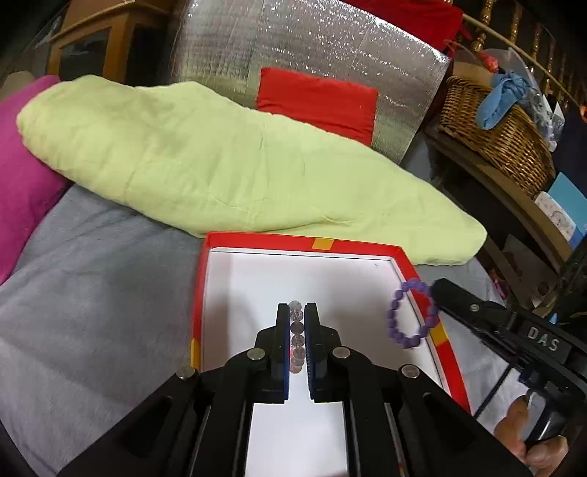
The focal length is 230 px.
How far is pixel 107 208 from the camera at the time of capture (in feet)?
0.757

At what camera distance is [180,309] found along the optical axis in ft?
0.632

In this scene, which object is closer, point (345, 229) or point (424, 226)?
point (345, 229)

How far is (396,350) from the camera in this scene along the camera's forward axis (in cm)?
21.5

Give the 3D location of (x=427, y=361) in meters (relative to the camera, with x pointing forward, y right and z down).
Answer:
(0.214, 0.162, 0.132)

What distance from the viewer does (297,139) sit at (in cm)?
37.2

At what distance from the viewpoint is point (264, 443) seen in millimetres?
126

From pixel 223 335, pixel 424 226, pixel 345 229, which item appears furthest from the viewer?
pixel 424 226

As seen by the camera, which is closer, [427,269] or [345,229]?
[345,229]

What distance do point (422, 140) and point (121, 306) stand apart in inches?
43.21

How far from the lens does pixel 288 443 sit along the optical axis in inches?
5.10

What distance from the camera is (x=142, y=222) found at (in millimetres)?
241

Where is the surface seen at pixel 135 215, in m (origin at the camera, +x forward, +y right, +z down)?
(0.242, -0.208, -0.048)

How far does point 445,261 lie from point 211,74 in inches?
35.10

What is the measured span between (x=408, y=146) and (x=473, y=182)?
360 mm

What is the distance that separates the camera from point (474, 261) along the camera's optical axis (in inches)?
16.91

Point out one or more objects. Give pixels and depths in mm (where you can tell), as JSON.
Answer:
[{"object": "pink cushion", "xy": [22, 165]}, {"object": "grey cover", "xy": [92, 312]}, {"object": "purple bracelet", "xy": [411, 314]}, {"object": "red box", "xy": [264, 242], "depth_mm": 257}, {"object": "red cushion", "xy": [319, 103], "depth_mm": 607}, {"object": "wicker basket", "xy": [499, 125]}]

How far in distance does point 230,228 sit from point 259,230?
0.034m
